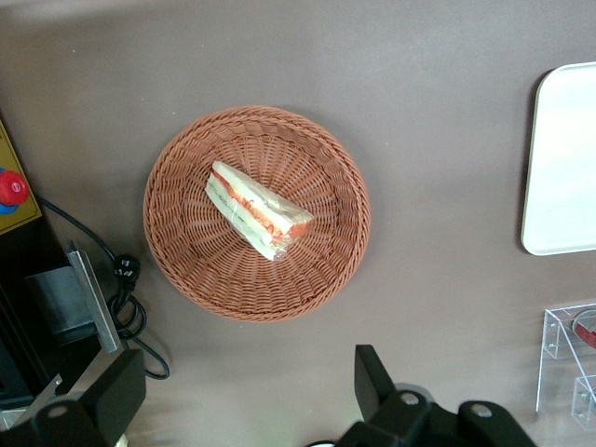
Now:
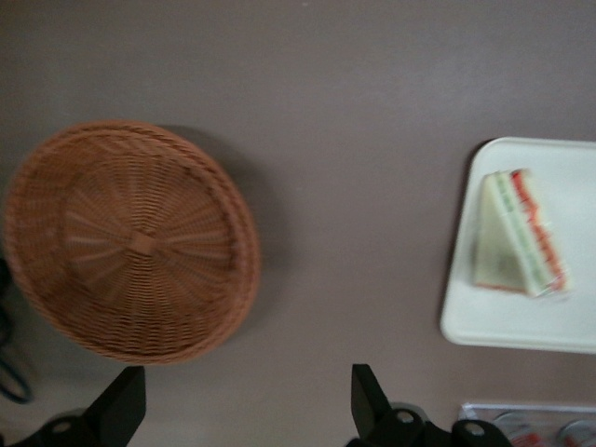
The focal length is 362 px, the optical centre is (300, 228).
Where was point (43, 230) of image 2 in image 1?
[171, 219]
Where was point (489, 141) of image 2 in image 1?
[550, 71]
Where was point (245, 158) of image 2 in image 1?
[338, 125]
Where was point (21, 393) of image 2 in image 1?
[162, 370]
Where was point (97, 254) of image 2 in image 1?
[216, 233]
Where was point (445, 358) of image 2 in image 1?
[527, 272]
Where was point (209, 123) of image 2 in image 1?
[304, 98]
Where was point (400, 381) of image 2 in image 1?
[490, 299]
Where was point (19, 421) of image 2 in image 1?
[161, 394]
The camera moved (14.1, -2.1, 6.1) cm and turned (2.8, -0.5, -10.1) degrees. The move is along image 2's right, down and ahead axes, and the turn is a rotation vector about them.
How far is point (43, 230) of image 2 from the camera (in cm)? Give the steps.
In image 1: (171, 219)
Lens distortion: small
Without the rotation = (171, 219) rotated by (-2.8, 0.5, 10.1) degrees = (177, 214)
Disparity in x = 177 − 43 = 134 px
Pixels from centre = 177 − 300 = -123 px
Depth = (focal length × move right − pixels from centre × move ahead) ÷ disparity = (362 × 14.1 − (-123) × 6.1) ÷ 134 = (5104.2 − (-750.3)) ÷ 134 = 5854.5 ÷ 134 = 43.7 cm
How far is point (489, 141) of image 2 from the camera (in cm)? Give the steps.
In image 1: (550, 71)
Lens distortion: small
Without the rotation = (550, 71) rotated by (-2.8, 0.5, 10.1) degrees = (572, 136)
Disparity in x = 572 − 489 = 83 px
Pixels from centre = 572 − 300 = 272 px
Depth = (focal length × move right − pixels from centre × move ahead) ÷ disparity = (362 × 14.1 − 272 × 6.1) ÷ 83 = (5104.2 − 1659.2) ÷ 83 = 3445 ÷ 83 = 41.5 cm
